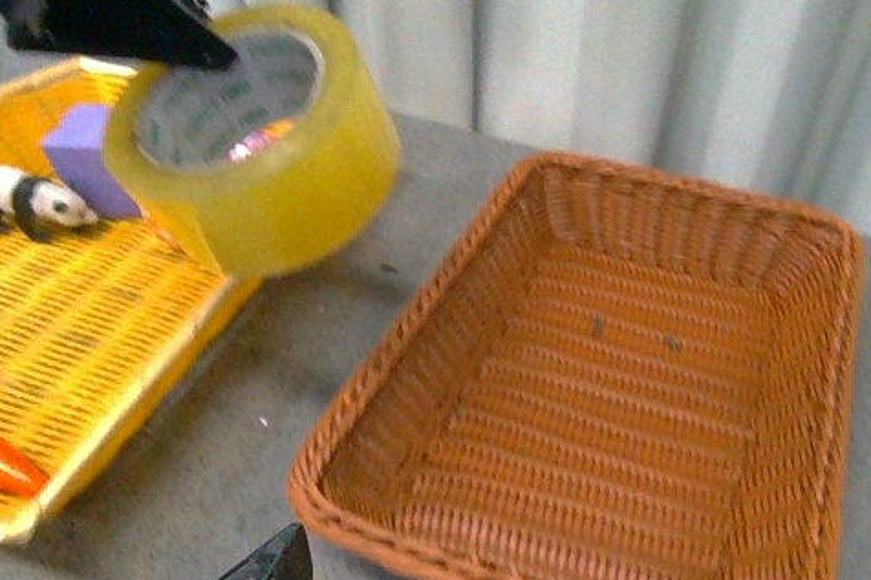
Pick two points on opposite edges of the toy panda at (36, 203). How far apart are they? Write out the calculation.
Real size ≈ 4.3 cm
Edge pixels: (30, 238), (41, 179)
Size in pixels = √((41 - 30)² + (238 - 179)²) = 60 px
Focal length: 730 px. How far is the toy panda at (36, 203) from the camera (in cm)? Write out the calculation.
Depth = focal length · real size / size in pixels = 730 · 4.3 / 60 = 52.3 cm
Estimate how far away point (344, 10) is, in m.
0.661
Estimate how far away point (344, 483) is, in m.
0.352
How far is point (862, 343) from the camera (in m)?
0.515
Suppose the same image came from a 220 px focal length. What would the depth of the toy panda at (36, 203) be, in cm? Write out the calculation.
Depth = focal length · real size / size in pixels = 220 · 4.3 / 60 = 15.8 cm
